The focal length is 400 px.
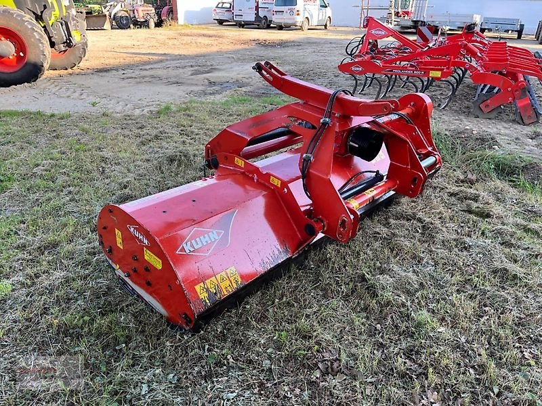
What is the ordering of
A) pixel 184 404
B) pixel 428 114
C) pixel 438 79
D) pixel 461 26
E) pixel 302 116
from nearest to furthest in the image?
pixel 184 404 < pixel 302 116 < pixel 428 114 < pixel 438 79 < pixel 461 26

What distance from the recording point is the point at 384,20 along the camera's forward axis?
78.7 feet

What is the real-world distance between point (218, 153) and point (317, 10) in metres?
22.0

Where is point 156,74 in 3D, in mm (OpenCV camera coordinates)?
(-2539, -2854, 8906)

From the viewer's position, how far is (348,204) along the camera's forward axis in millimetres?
2439

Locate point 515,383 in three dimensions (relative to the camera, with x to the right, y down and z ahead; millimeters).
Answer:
(1195, 881, 1965)

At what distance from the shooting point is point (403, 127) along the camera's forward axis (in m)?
3.14

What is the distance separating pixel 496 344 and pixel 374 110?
1435 millimetres

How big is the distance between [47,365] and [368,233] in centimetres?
223

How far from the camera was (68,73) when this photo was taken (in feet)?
27.7

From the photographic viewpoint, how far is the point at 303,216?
245 centimetres

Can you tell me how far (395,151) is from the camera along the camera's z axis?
2895 millimetres

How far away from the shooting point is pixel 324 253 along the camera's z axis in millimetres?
2816

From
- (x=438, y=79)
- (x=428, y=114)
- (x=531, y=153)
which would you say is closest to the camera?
(x=428, y=114)

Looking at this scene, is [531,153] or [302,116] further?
[531,153]

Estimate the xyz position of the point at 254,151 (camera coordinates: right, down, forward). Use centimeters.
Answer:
(-12, -38, 299)

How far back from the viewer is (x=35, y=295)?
7.93ft

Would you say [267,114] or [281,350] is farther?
[267,114]

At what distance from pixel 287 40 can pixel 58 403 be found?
54.2 ft

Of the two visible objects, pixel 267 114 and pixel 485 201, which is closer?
pixel 267 114

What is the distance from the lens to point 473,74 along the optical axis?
5.78m

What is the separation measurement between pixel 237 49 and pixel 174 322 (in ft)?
40.8

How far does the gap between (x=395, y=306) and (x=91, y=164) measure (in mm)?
3254
